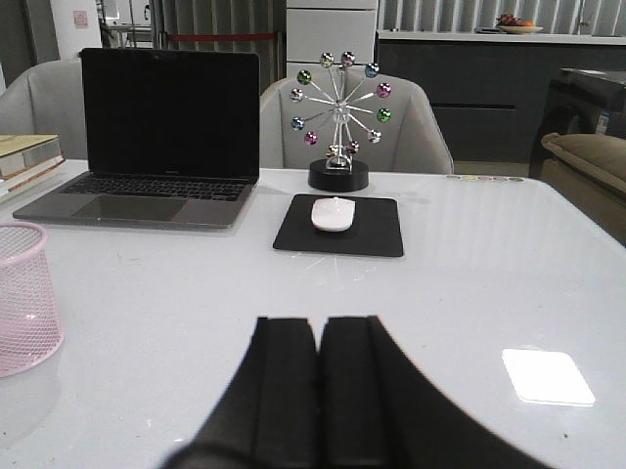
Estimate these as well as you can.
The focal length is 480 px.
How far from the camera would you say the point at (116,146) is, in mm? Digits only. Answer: 831
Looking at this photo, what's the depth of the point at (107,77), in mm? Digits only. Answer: 802
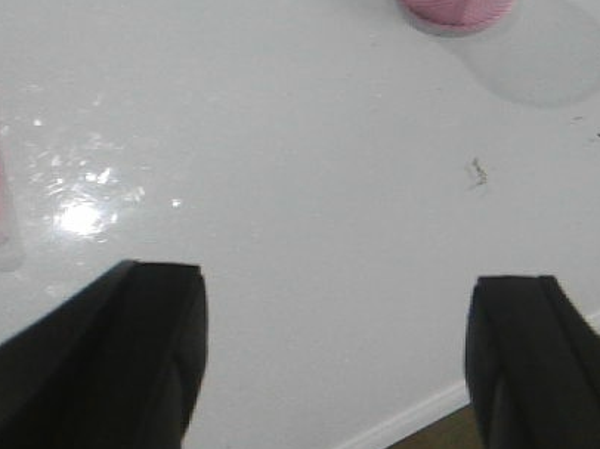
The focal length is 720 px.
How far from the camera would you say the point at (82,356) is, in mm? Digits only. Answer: 91
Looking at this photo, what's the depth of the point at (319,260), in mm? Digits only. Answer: 370
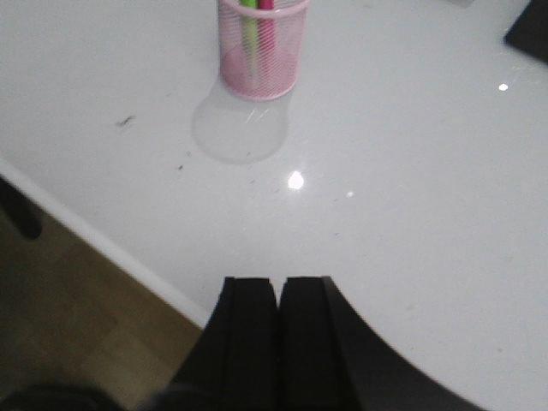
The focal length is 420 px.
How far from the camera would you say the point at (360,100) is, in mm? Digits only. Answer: 429
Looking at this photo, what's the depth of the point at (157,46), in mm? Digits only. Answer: 451
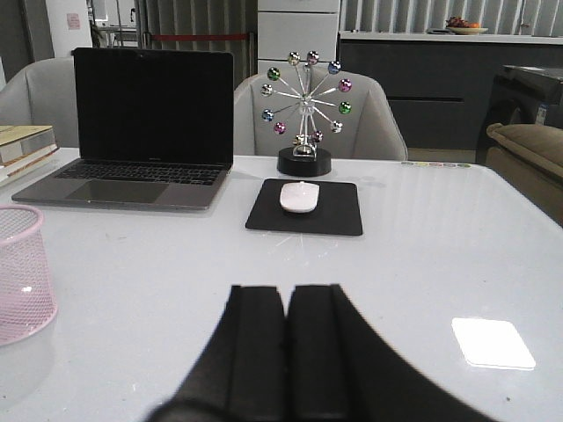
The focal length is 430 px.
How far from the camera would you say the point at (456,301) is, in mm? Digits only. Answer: 453
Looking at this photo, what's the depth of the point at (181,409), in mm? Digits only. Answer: 71
